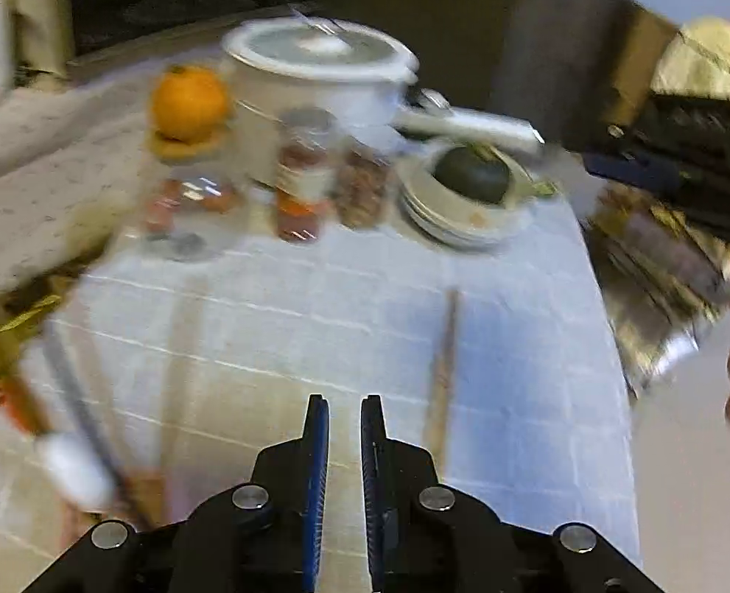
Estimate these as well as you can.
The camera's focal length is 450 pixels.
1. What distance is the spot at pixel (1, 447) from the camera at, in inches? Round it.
11
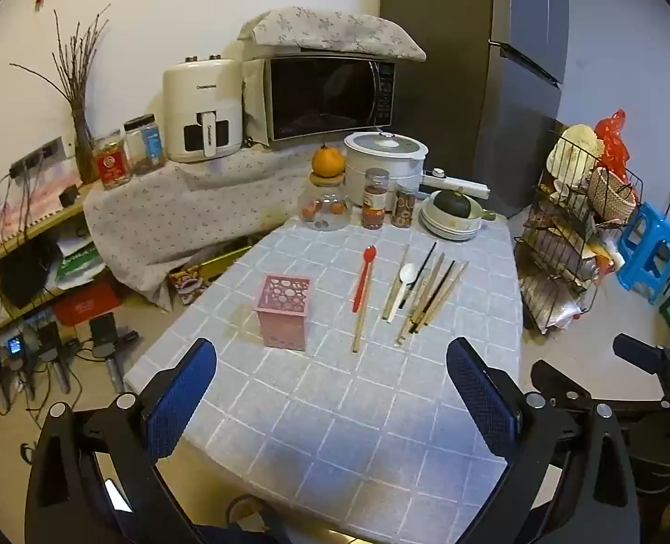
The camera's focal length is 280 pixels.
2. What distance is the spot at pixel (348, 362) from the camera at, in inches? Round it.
17
